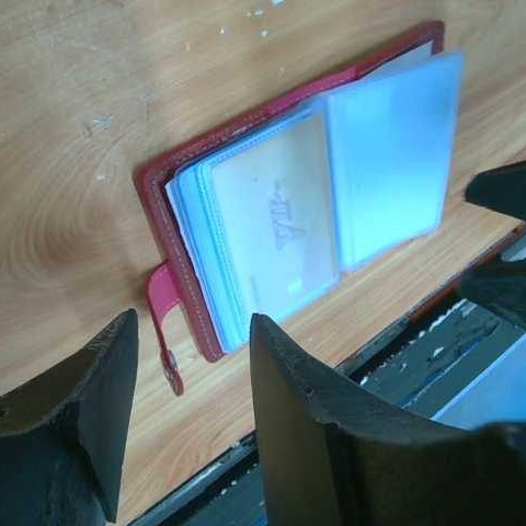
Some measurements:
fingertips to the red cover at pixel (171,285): 4.7 cm
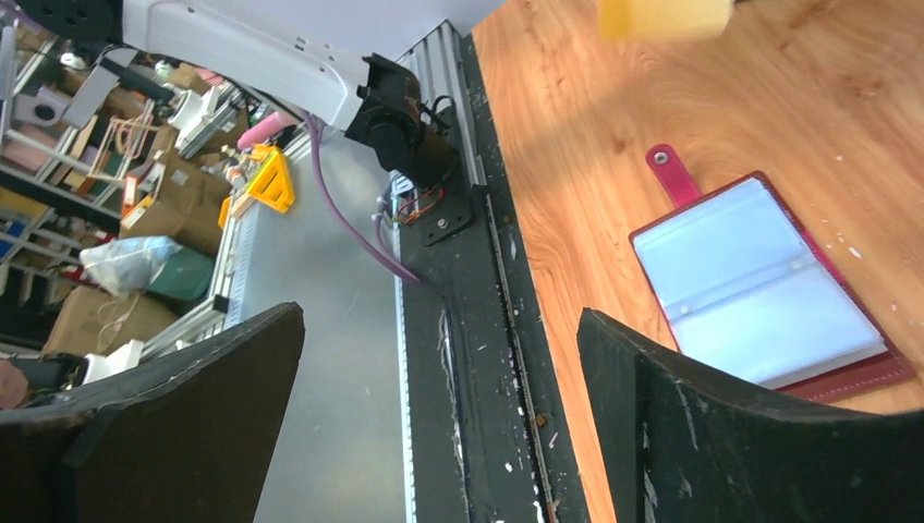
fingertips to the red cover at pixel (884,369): 26.1 cm
